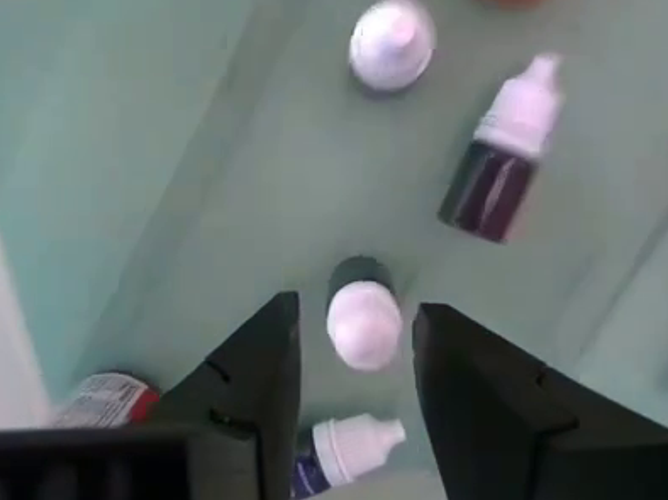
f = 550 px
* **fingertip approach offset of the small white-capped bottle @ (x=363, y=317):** 1 cm
